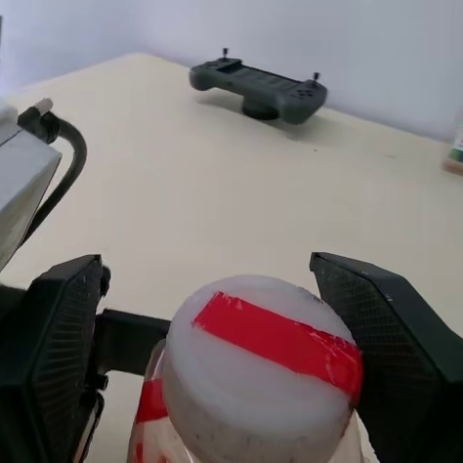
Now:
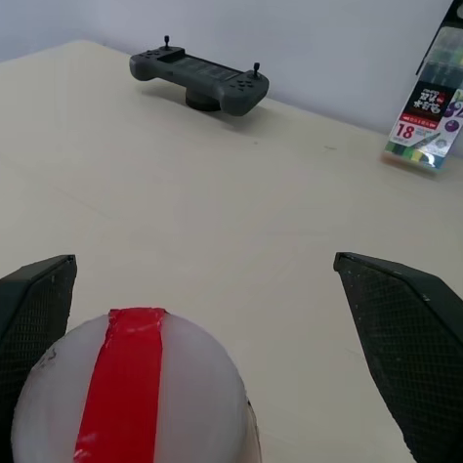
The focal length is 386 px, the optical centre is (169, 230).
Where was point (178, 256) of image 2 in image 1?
[246, 255]
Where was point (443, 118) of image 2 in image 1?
out of view
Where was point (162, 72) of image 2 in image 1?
[222, 82]
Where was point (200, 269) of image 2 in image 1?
[268, 267]
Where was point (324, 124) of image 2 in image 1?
[382, 132]
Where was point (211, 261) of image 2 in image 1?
[278, 260]
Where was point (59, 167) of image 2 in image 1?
[127, 170]
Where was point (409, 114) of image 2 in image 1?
out of view
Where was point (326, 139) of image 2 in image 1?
[385, 147]
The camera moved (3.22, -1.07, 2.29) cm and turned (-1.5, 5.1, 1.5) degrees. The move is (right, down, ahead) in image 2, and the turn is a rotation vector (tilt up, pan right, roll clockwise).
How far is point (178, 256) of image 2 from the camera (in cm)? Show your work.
In image 1: (246, 255)
Lens distortion: small
Corrected for the turn = (246, 255) rotated by (1.5, -5.1, -1.5) degrees = (211, 243)
Disparity in x = 211 − 178 = 33 px
Pixels from centre = 211 − 169 = 42 px
Depth = (focal length × move right − pixels from centre × move ahead) ÷ disparity = (386 × 3.22 − 42 × 2.29) ÷ 33 = (1242.92 − 96.18) ÷ 33 = 1146.74 ÷ 33 = 34.7 cm
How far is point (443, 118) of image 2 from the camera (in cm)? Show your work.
In image 1: out of view, so can't triangulate
Estimated depth ≈ 45.5 cm
